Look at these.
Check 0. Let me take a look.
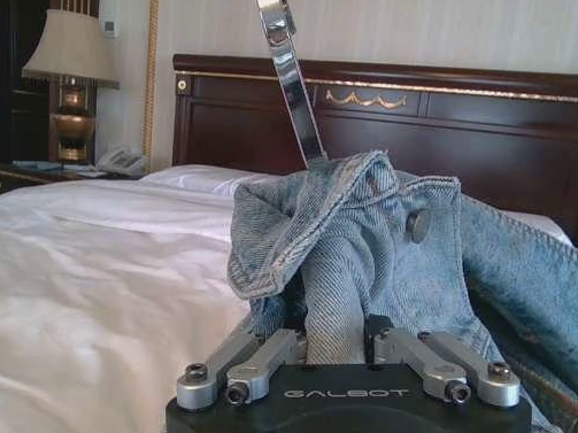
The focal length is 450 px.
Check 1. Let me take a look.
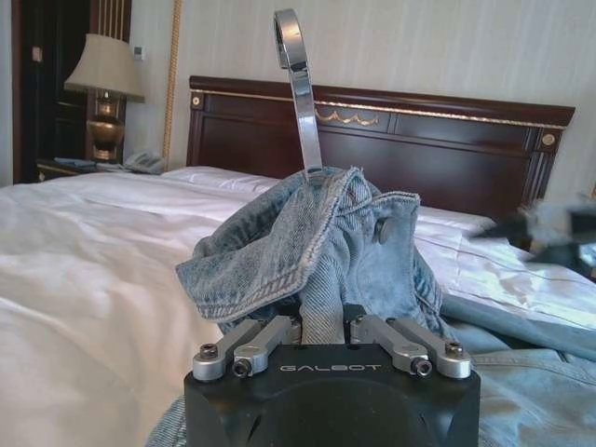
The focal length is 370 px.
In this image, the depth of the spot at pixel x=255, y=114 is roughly two hundred six centimetres.
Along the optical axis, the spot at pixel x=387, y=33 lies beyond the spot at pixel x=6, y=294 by one hundred thirty-five centimetres.
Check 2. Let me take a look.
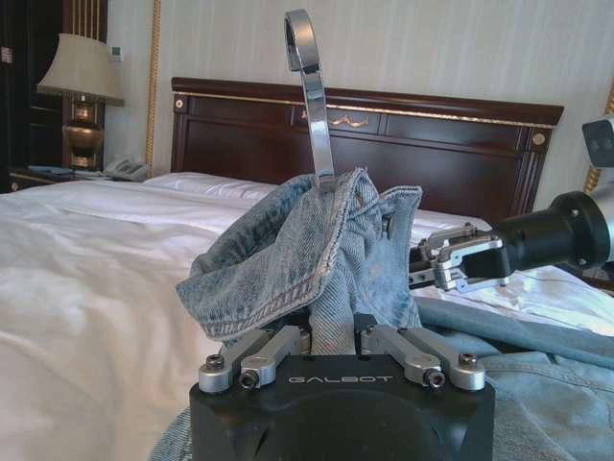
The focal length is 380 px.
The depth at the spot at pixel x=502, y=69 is one hundred sixty-six centimetres.
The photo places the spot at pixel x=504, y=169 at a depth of one hundred seventy centimetres.
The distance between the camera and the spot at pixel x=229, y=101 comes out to two hundred five centimetres.
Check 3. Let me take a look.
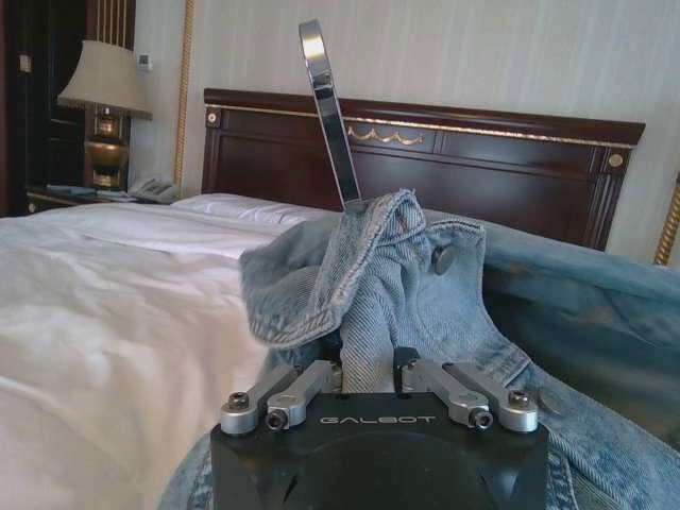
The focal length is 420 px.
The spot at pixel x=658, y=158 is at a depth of one hundred fifty-eight centimetres.
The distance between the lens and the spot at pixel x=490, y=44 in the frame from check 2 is one hundred sixty-six centimetres.
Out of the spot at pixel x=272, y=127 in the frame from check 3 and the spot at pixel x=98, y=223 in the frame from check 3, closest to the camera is the spot at pixel x=98, y=223 in the frame from check 3.
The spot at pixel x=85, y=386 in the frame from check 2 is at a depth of thirty-five centimetres.
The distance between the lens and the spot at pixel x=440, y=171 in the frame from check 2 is one hundred seventy-eight centimetres.
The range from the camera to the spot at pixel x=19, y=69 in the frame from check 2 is two hundred seventy-six centimetres.
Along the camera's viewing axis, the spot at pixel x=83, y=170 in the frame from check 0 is two hundred twelve centimetres out.
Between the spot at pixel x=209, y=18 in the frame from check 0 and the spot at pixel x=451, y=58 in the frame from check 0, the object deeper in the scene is the spot at pixel x=209, y=18 in the frame from check 0.
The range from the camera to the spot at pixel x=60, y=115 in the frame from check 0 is two hundred twenty-six centimetres.
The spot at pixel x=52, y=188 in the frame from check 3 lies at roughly one hundred ninety-four centimetres from the camera.
